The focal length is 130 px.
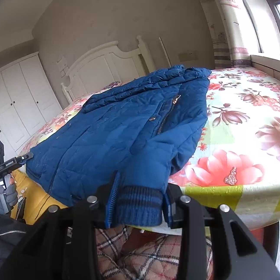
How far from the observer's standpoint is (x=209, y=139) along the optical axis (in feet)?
0.51

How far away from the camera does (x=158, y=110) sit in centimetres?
25.5

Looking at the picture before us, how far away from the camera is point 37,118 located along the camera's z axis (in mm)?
1807

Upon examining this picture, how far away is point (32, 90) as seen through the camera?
166.7 cm

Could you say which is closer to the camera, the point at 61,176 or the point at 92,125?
the point at 61,176

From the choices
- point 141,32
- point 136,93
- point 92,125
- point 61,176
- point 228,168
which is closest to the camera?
point 228,168

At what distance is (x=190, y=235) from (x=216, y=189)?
0.07 metres

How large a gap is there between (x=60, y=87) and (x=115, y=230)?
2420 millimetres

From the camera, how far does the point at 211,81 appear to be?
33.7 centimetres

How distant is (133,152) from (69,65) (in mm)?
2109

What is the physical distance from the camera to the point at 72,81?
1702 millimetres

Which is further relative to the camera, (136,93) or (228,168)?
(136,93)

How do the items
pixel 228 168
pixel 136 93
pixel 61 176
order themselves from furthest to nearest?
pixel 136 93 > pixel 61 176 > pixel 228 168

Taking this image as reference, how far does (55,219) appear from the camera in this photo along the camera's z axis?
5.2cm

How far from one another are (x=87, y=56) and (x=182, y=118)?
1695 millimetres

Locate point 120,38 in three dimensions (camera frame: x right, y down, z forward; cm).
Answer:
(-20.2, -109.8, 112.4)

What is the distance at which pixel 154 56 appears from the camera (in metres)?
1.14

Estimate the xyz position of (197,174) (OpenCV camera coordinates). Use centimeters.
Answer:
(5.8, 3.5, 12.2)

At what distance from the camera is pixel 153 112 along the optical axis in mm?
252

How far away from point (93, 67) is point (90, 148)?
1.61 meters

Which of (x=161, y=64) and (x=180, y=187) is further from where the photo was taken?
(x=161, y=64)

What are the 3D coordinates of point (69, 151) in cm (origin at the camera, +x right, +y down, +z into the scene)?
(-13.5, 2.1, 23.0)

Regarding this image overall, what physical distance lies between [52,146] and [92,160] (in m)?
0.19
